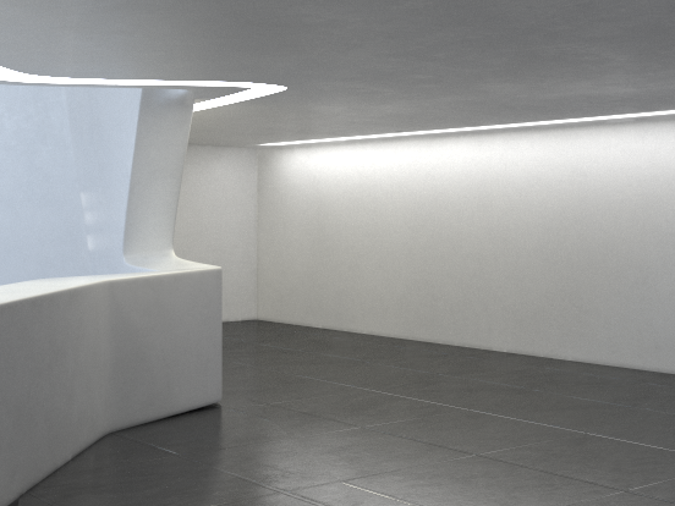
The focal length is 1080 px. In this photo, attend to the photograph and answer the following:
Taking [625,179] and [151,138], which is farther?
[625,179]

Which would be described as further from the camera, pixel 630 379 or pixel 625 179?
pixel 625 179

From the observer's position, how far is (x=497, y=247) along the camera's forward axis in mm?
18953

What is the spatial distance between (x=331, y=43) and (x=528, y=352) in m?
10.2

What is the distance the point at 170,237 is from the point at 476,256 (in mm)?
6259

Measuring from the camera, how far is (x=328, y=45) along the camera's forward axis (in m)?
9.59

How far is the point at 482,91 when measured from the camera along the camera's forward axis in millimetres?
12936

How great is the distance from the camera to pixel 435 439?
1161 centimetres

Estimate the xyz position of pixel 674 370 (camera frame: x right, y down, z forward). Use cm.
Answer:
(504, 176, 1637)

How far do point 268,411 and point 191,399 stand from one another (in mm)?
941

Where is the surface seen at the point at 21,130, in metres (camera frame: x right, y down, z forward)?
(-5.20, -2.02, 17.70)

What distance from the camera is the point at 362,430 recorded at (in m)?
12.0

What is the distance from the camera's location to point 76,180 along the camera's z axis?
17.3 metres

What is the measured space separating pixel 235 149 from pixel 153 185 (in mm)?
9224

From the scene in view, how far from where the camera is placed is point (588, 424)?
1245 cm

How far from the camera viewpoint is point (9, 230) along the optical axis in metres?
17.9

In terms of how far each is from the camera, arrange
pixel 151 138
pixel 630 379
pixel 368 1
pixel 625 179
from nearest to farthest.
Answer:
pixel 368 1, pixel 151 138, pixel 630 379, pixel 625 179

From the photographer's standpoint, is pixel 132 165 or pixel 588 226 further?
pixel 588 226

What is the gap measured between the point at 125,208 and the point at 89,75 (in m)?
4.44

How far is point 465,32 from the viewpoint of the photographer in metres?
8.97

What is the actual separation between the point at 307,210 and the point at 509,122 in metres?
6.68

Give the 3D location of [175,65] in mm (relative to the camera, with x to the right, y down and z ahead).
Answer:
(-1561, -1810, 10376)

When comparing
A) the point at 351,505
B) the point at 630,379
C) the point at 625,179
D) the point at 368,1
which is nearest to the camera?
the point at 368,1
